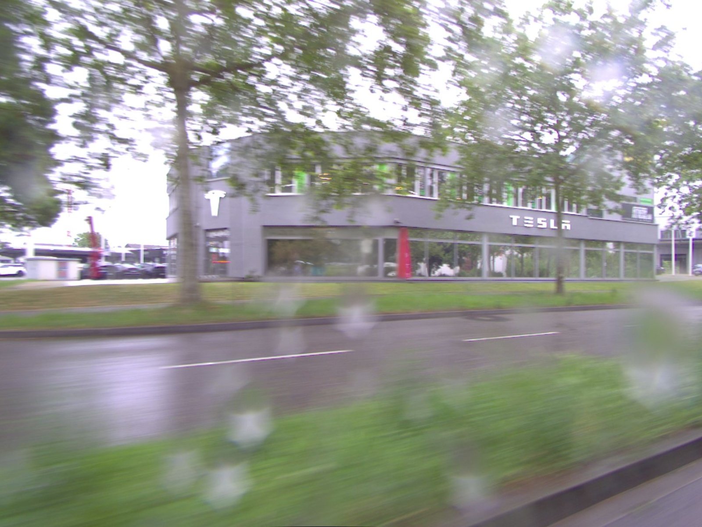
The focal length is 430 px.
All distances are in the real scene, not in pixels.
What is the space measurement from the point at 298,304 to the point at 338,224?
14.0 m

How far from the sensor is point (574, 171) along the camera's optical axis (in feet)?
64.2

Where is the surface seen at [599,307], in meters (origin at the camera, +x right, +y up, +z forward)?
(9.07, -1.55, 16.35)

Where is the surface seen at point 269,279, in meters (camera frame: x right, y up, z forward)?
(-4.17, -0.81, 21.72)

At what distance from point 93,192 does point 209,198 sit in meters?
14.0

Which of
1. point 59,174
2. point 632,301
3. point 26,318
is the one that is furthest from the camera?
point 632,301

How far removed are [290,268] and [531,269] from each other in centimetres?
1744

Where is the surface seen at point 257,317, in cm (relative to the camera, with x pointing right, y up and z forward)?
(-221, -123, 1005)

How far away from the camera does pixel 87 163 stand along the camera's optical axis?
525 inches

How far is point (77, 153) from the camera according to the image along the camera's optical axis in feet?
44.0

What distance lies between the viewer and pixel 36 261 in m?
32.9

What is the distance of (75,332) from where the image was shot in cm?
812

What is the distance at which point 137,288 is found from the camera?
1595 centimetres

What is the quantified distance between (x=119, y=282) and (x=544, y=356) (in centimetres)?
1610

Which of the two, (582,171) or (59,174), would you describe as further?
(582,171)

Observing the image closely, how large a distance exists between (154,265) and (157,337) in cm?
3414

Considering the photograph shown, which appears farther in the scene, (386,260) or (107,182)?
(386,260)

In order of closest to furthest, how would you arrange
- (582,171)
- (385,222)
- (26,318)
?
1. (26,318)
2. (582,171)
3. (385,222)

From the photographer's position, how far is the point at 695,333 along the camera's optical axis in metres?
6.59

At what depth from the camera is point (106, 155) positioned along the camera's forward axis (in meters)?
14.4

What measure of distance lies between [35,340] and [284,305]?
5684 mm

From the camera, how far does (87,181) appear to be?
13760 millimetres

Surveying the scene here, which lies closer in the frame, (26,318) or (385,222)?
(26,318)
